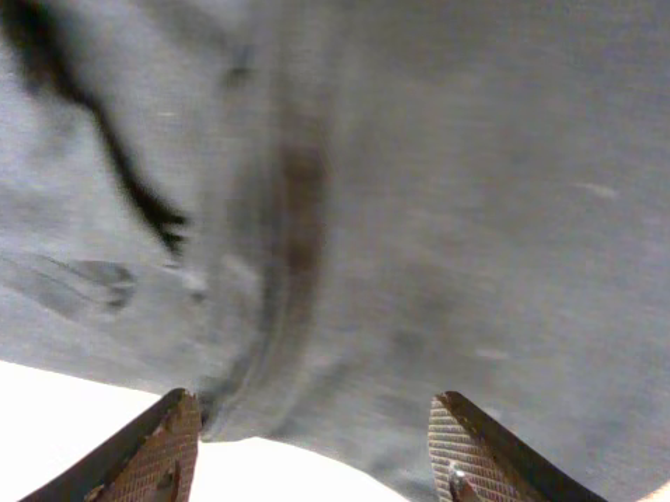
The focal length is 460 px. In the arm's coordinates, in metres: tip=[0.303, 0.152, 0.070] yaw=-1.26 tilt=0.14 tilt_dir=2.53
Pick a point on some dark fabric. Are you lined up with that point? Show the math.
Dark fabric: at (459, 171)
Where the gripper would land: (338, 246)
Offset right in the image ≈ 0.036 m
Offset up in the image ≈ 0.028 m
Image right, in the arm's axes = (cos(yaw), sin(yaw)) = (cos(-1.26), sin(-1.26)) = (0.306, -0.952)
Image up, in the arm's axes = (-sin(yaw), cos(yaw)) = (0.952, 0.306)
Move = offset right · image right + offset up · image up = 0.036 · (0.306, -0.952) + 0.028 · (0.952, 0.306) = (0.038, -0.026) m
Goal = tip + move = (0.303, 0.152) + (0.038, -0.026) = (0.341, 0.126) m
Distance to move = √(0.038² + (-0.026)²) = 0.046 m
Lined up (within 0.02 m)? 0.046 ≥ 0.02, so no
